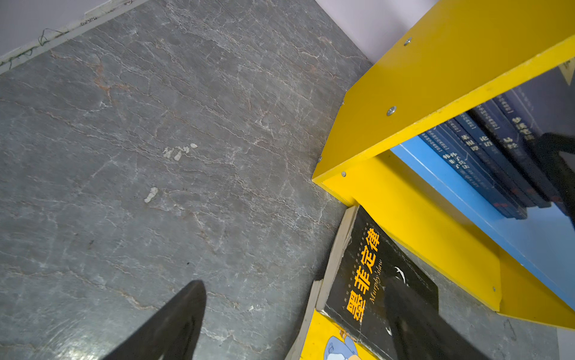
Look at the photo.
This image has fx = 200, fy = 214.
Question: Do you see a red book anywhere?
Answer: nope

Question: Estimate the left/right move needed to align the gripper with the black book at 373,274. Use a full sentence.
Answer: The side-to-side move that centers the gripper on the black book at 373,274 is 4.6 inches right.

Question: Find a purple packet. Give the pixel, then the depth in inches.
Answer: I don't see any purple packet in this image.

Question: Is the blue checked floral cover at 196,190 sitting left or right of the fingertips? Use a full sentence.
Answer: I can't see the blue checked floral cover here.

